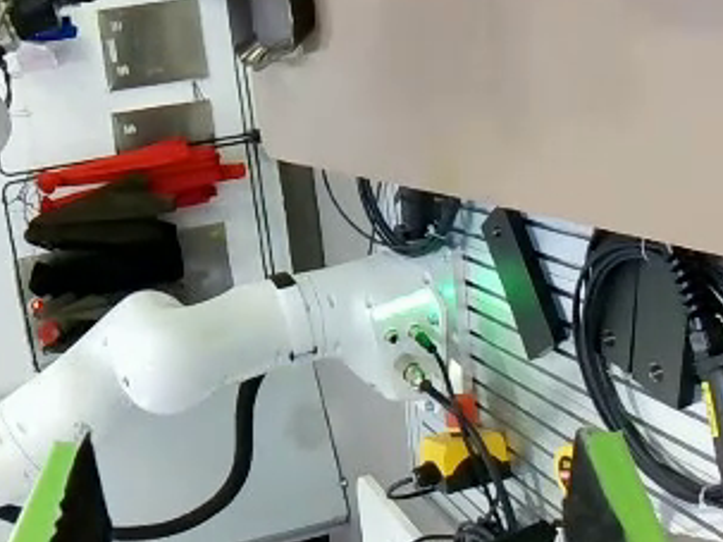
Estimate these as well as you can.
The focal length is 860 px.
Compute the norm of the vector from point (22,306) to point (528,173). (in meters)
4.182 meters
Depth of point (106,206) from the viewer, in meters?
4.164 meters
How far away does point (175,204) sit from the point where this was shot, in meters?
4.344 meters
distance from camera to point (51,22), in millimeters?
906 millimeters
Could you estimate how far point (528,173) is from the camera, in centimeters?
52.0 centimeters
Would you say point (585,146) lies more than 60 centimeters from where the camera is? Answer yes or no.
no
